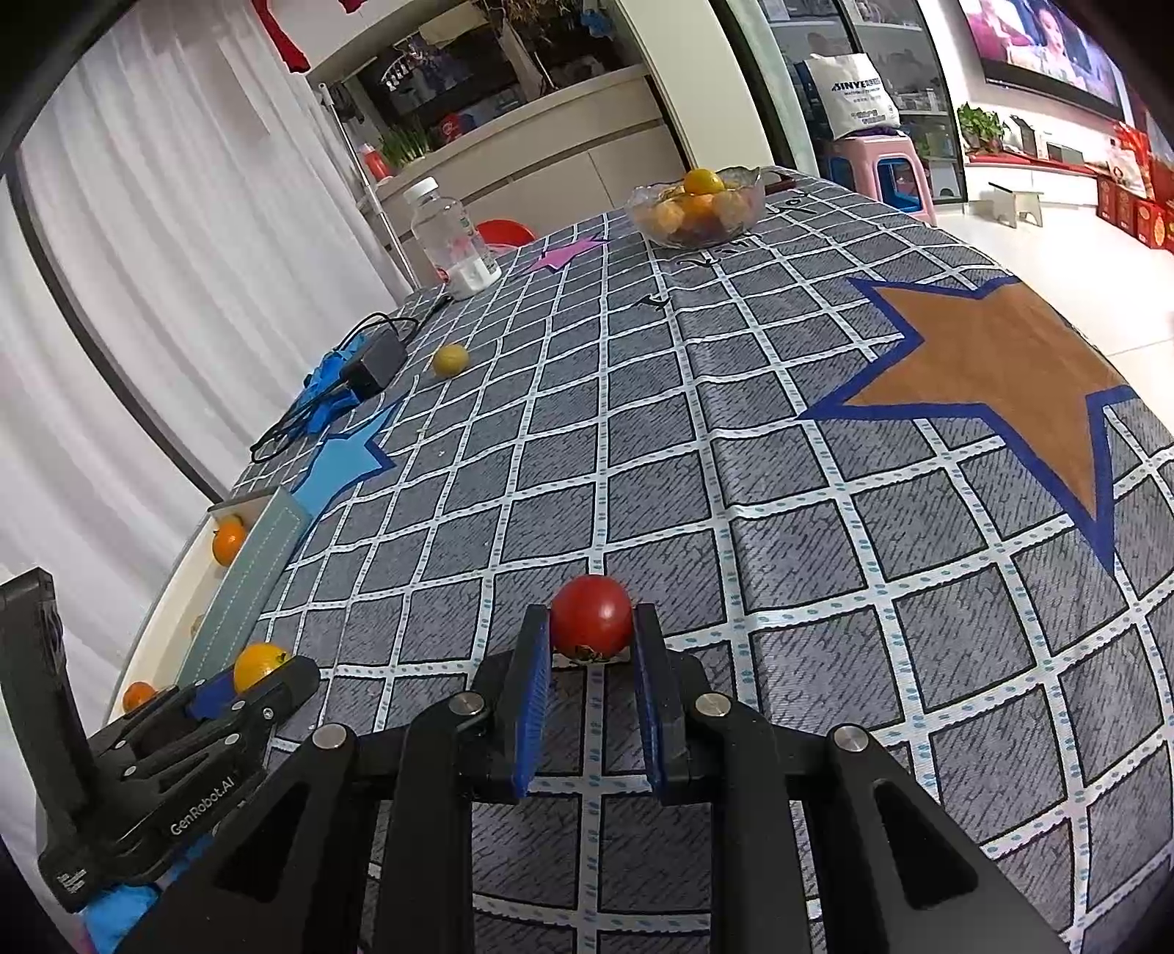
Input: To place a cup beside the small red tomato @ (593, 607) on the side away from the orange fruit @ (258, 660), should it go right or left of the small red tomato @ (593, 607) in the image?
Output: Right
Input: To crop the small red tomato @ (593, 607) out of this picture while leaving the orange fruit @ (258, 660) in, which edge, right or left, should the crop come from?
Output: Right
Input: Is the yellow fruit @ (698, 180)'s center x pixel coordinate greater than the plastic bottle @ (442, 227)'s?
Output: Yes
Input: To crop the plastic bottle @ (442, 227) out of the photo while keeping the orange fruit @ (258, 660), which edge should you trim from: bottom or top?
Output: Top
